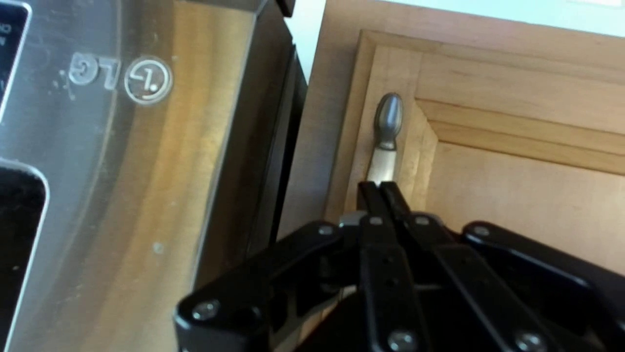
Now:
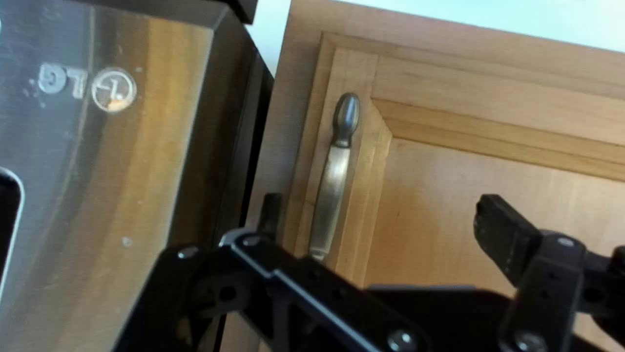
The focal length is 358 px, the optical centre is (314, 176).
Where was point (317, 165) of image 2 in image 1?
[356, 171]
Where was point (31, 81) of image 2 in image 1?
[61, 72]
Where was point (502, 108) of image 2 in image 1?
[561, 108]
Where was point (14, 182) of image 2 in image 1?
[39, 180]
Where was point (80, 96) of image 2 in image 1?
[112, 87]
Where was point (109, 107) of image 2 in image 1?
[143, 99]
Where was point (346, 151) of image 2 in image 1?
[392, 154]
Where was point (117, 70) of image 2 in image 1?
[152, 59]
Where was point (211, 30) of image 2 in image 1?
[253, 14]
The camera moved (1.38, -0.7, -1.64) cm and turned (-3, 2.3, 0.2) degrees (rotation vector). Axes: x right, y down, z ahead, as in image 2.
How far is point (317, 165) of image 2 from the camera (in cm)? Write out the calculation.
In image 1: (356, 171)
Lens distortion: small
Corrected for the turn = (356, 171) rotated by (3, -2.3, -0.2) degrees = (342, 152)
Parallax in x = 342 - 317 = 25 px
Pixels from centre = 342 - 314 = 28 px
Depth = (focal length * move right - pixels from centre * move ahead) / parallax = (358 * 1.38 - 28 * (-1.64)) / 25 = (494.04 - (-45.92)) / 25 = 539.96 / 25 = 21.6 cm
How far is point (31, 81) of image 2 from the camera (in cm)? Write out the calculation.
In image 1: (61, 72)
Lens distortion: small
Corrected for the turn = (61, 72) rotated by (3, -2.3, -0.2) degrees = (34, 49)
Parallax in y = 49 - 81 = -32 px
Pixels from centre = 49 - 176 = -127 px
Depth = (focal length * move down - pixels from centre * move ahead) / parallax = (358 * (-0.7) - (-127) * (-1.64)) / (-32) = (-250.6 - 208.28) / (-32) = -458.88 / (-32) = 14.3 cm
